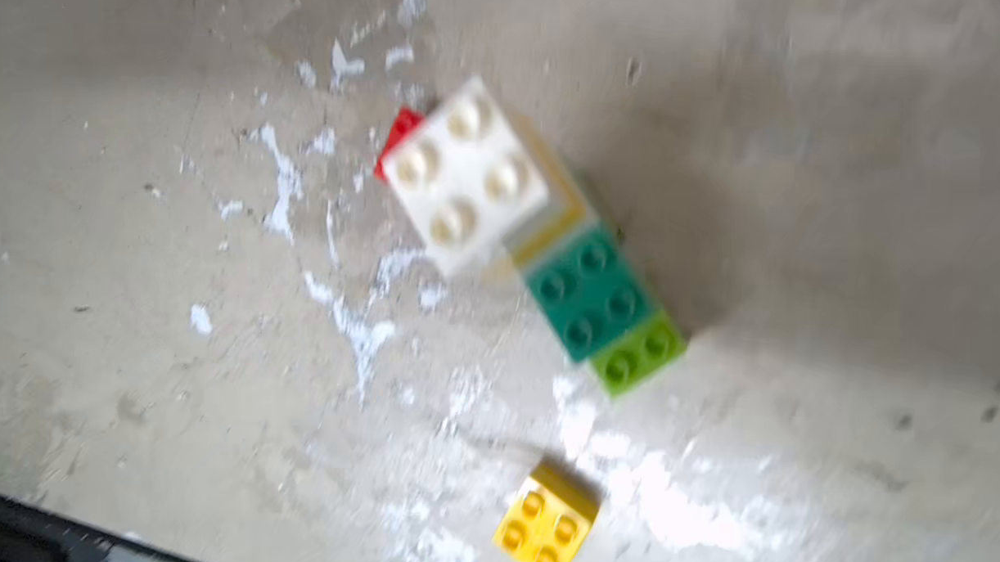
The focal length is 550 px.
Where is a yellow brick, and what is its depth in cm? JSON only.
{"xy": [552, 514], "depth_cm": 22.4}
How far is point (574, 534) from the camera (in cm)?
21.8
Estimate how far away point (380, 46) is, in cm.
26.4
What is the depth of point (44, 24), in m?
0.340
